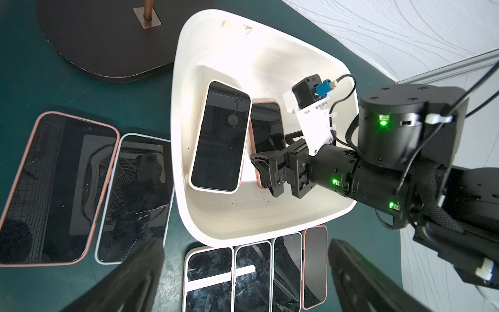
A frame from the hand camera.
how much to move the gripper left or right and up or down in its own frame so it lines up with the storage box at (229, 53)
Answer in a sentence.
To line the gripper up with the storage box at (229, 53) in its own frame, it should move 1.1 inches to the left and 3.6 inches up.
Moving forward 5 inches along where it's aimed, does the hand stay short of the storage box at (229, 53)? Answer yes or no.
Yes
